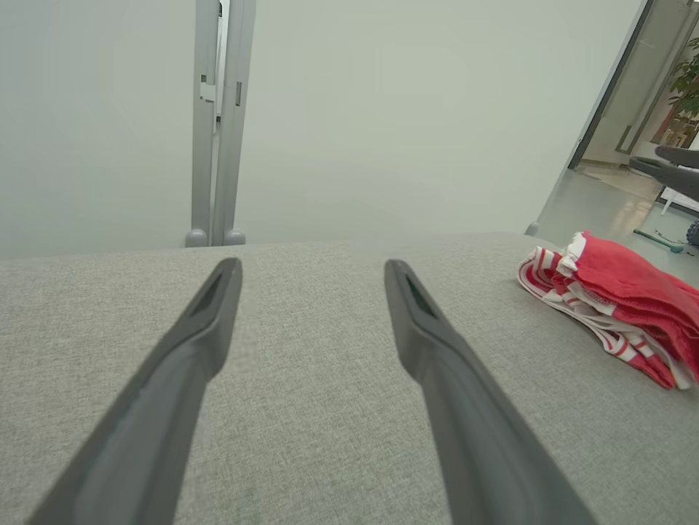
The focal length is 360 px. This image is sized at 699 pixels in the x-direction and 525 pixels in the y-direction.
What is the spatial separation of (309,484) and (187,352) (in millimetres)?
138

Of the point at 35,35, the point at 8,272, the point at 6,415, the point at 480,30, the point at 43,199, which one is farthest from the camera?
the point at 480,30

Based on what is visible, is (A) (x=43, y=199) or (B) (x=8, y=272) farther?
(A) (x=43, y=199)

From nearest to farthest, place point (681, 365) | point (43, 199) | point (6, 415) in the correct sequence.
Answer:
point (6, 415), point (681, 365), point (43, 199)

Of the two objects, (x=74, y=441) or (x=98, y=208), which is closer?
(x=74, y=441)

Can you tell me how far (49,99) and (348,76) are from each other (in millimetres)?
470

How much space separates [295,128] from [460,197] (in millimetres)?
494

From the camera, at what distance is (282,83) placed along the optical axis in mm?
574

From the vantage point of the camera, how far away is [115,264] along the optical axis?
0.291 m

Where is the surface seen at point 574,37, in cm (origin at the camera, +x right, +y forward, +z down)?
(52.0, 85.2, -52.1)

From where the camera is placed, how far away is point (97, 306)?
236 millimetres

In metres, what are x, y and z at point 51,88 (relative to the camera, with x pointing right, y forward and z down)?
(-0.407, 0.420, -0.239)

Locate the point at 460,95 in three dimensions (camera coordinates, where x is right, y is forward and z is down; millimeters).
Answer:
(234, 773, -354)

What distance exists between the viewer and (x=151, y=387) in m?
0.061

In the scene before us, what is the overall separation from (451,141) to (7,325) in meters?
0.834

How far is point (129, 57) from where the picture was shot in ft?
1.480

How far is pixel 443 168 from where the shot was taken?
2.825ft

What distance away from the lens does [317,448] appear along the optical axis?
191 mm

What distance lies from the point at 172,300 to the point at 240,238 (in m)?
0.430

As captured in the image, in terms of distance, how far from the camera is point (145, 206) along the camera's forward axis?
56.7 centimetres

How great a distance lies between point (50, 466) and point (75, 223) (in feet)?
1.684

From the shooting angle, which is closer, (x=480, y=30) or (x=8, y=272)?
(x=8, y=272)

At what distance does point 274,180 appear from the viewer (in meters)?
0.656
